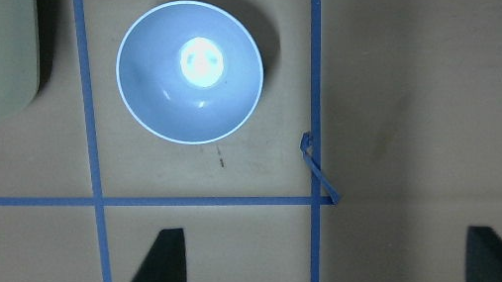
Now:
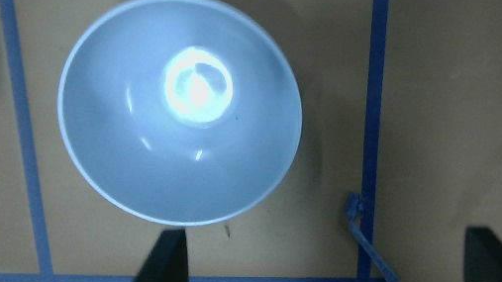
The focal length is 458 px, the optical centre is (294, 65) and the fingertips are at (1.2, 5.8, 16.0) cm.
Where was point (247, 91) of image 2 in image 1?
[231, 64]
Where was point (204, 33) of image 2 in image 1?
[204, 26]
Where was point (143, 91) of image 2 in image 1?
[166, 65]
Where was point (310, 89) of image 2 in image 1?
[273, 63]
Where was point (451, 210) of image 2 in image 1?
[373, 144]
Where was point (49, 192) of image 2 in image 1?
[101, 137]
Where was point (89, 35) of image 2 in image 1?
[134, 27]
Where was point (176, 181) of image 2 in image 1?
[187, 120]
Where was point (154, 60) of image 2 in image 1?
[173, 45]
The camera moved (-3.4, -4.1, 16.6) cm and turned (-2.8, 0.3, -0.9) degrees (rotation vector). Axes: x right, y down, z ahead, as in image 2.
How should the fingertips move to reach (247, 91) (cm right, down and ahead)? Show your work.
In image 1: (231, 64)
Lens distortion: small
With the camera's turn undone = (231, 64) rotated by (2.8, -0.3, 0.9) degrees = (229, 41)
Shift in y = 41 - 91 = -50 px
Pixels from centre = 41 - 65 = -24 px
Depth = (focal length · move down - pixels from centre · move ahead) / shift = (458 · (-4.1) - (-24) · 16.6) / (-50) = (-1877.8 - (-398.4)) / (-50) = -1479.4 / (-50) = 29.6 cm
Right of the camera = (x - centre x) · depth / focal length = (247 - 294) · 29.6 / 458 = -3.0 cm
Down from the camera = (y - centre y) · depth / focal length = (91 - 65) · 29.6 / 458 = 1.7 cm
From the fingertips = (right, down, depth) - fingertips = (-3.0, 1.7, 29.6) - (1.2, 5.8, 16.0) = (-4.2, -4.1, 13.6) cm
Between the fingers? no
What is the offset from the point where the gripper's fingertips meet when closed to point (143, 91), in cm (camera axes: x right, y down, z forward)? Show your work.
In image 1: (166, 65)
Lens distortion: small
With the camera's turn undone = (166, 65) rotated by (2.8, -0.3, 0.9) degrees = (163, 41)
Shift in y = 41 - 91 = -50 px
Pixels from centre = 41 - 65 = -24 px
Depth = (focal length · move down - pixels from centre · move ahead) / shift = (458 · (-4.1) - (-24) · 16.6) / (-50) = (-1877.8 - (-398.4)) / (-50) = -1479.4 / (-50) = 29.6 cm
Right of the camera = (x - centre x) · depth / focal length = (143 - 294) · 29.6 / 458 = -9.8 cm
Down from the camera = (y - centre y) · depth / focal length = (91 - 65) · 29.6 / 458 = 1.7 cm
From the fingertips = (right, down, depth) - fingertips = (-9.8, 1.7, 29.6) - (1.2, 5.8, 16.0) = (-11.0, -4.1, 13.6) cm
Between the fingers? no
